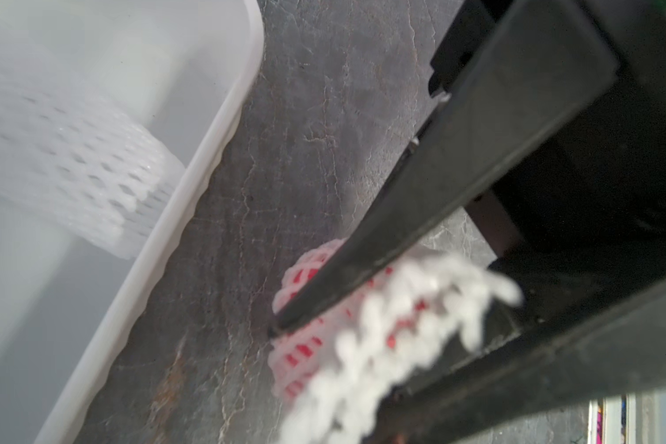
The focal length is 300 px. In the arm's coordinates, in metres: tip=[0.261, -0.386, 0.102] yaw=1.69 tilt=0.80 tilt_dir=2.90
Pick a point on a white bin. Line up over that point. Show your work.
White bin: pixel (154, 26)
Going straight down, the gripper lands at: (357, 389)
Error right in the image ≈ -0.096 m
Error up in the image ≈ 0.168 m
Image right, in the arm's axes = (cos(yaw), sin(yaw)) = (cos(1.69), sin(1.69)) = (-0.119, 0.993)
Image up, in the arm's axes = (-sin(yaw), cos(yaw)) = (-0.993, -0.119)
Move = error right × image right + error up × image up = -0.096 × (-0.119, 0.993) + 0.168 × (-0.993, -0.119) = (-0.155, -0.115) m
New position = tip + move = (0.261, -0.386) + (-0.155, -0.115) = (0.106, -0.501) m
Length of the move = √((-0.155)² + (-0.115)²) = 0.193 m
Lined up before the move (within 0.02 m)? 0.193 ≥ 0.02, so no
